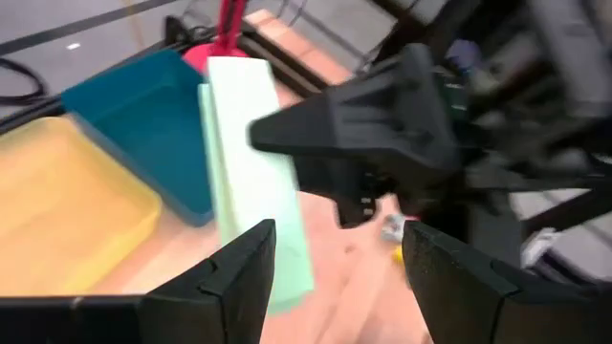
By how much, and which way, is the yellow bin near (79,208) off to the side of the gripper (m)? 0.307 m left
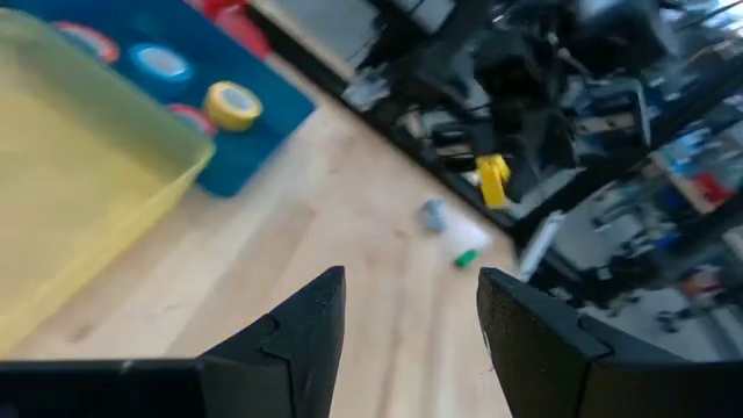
By how much, and which way, is the yellow bin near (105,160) off to the side of the gripper (m)? 0.253 m left
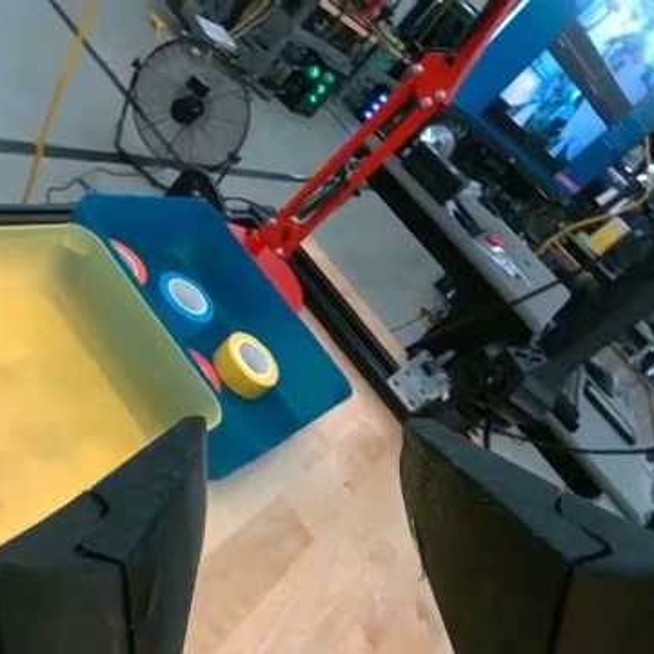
By how much, and which way, is the yellow tape roll near (244,360) off to the side of the gripper (m)? 0.014 m left
